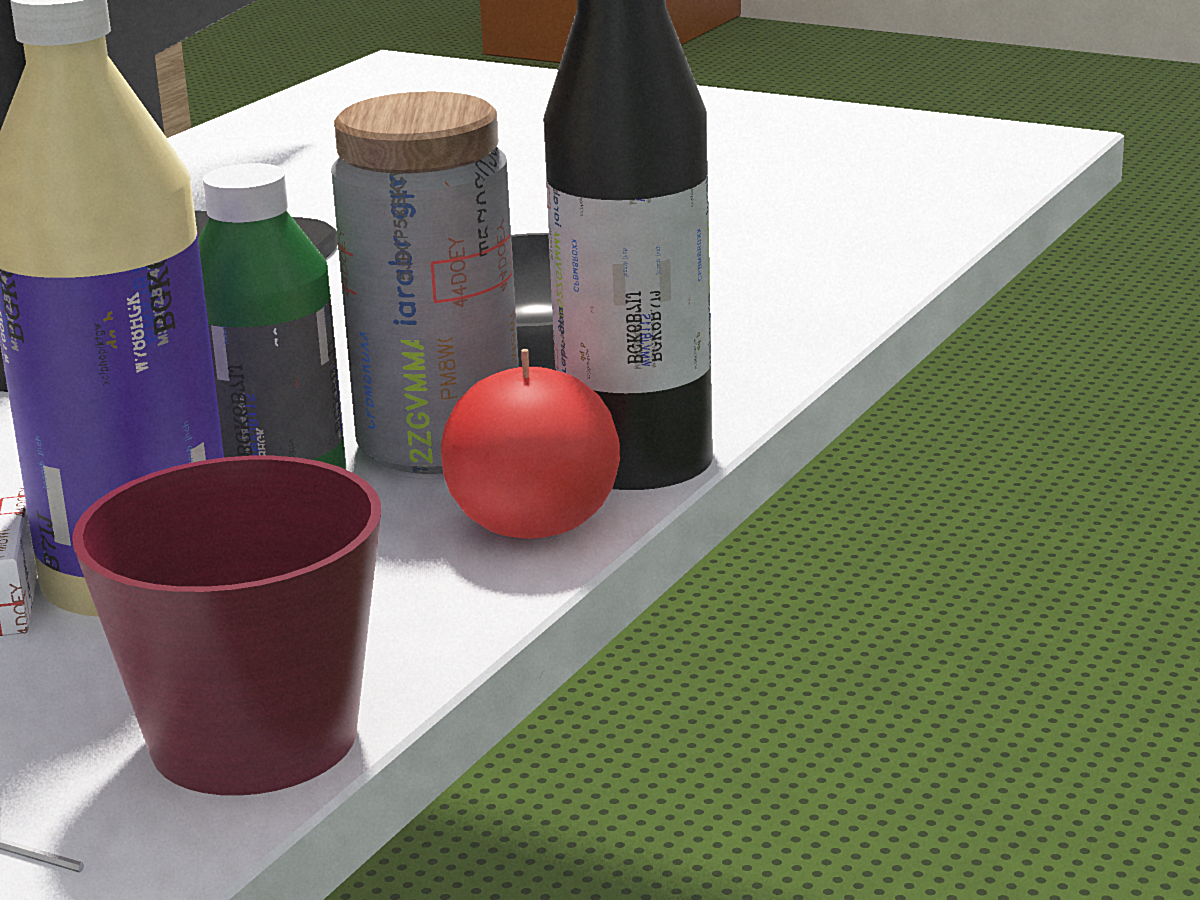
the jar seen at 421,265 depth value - 82 centimetres
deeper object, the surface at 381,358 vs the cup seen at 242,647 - The surface at 381,358
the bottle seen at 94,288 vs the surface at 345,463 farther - The surface at 345,463
